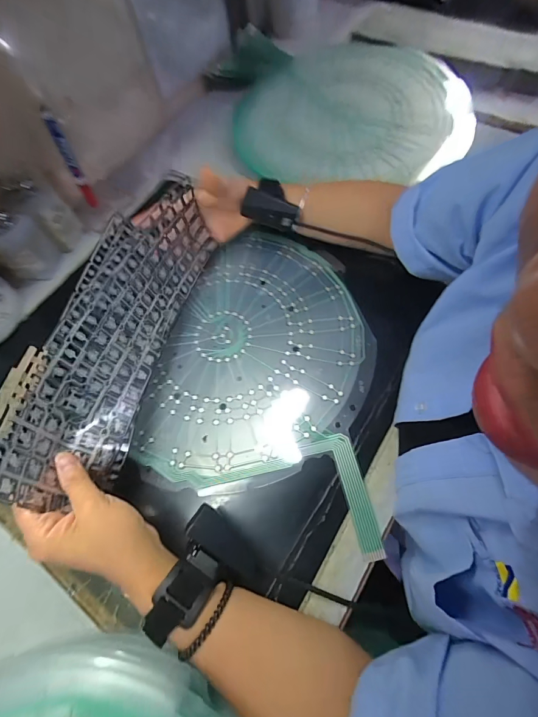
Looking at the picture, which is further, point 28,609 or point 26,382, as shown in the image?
point 28,609

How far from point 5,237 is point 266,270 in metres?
0.34

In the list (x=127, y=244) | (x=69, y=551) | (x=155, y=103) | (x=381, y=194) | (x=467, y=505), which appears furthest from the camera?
(x=155, y=103)

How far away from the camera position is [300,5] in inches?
25.72

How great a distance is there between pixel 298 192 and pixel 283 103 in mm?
228

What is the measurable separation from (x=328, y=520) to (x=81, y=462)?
23.7 cm

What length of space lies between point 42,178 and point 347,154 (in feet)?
1.51

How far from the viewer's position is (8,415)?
252 mm

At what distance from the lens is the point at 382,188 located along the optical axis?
1.371 feet

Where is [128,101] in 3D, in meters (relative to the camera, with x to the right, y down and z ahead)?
(-0.241, -0.442, 0.586)

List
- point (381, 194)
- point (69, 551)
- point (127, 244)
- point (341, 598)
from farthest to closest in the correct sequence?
point (381, 194) → point (127, 244) → point (341, 598) → point (69, 551)

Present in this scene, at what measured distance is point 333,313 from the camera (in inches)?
17.07

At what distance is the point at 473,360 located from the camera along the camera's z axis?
25.7 centimetres

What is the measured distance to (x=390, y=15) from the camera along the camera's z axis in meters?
0.63

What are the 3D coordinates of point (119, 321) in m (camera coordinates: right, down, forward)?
(-0.154, -0.038, 0.351)

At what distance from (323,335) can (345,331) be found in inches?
1.11

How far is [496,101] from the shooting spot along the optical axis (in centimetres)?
56.3

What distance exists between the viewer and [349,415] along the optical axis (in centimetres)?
37.4

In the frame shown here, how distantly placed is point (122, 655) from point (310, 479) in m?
0.21

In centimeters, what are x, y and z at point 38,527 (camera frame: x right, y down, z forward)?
(-17.0, 12.4, 25.1)

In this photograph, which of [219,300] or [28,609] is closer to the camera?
[28,609]

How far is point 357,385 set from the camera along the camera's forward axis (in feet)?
1.28

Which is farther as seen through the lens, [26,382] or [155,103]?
[155,103]
